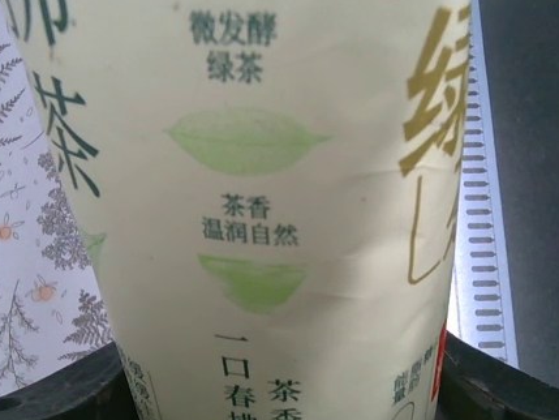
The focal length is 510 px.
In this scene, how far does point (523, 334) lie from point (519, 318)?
0.038 ft

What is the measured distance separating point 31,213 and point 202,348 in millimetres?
390

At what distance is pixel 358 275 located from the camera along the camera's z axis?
0.203ft

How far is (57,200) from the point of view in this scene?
411 millimetres

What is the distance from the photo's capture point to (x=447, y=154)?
63mm

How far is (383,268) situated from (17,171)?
1.391 ft

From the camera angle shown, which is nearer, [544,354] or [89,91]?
[89,91]

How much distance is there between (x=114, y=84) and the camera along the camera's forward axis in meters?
0.05

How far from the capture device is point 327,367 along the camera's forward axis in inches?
2.62

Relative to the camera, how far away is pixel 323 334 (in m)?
0.06

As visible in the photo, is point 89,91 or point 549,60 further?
point 549,60

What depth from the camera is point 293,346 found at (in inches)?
2.53

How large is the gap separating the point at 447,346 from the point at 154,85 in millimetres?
81

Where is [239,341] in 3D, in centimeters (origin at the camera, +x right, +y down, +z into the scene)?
(-0.5, 1.7, 6.4)

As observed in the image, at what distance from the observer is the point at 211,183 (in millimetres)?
56

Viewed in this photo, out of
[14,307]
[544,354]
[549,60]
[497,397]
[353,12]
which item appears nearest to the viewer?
[353,12]

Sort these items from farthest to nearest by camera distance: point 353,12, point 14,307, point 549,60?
1. point 549,60
2. point 14,307
3. point 353,12

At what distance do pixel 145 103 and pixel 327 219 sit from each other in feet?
0.07

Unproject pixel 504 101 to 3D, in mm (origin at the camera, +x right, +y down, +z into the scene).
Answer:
(183, -88, 414)

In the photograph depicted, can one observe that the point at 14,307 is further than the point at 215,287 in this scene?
Yes

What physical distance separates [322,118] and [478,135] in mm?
389

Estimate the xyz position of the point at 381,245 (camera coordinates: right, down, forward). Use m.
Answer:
(0.012, 0.004, 0.061)

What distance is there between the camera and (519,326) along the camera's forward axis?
1.188 ft
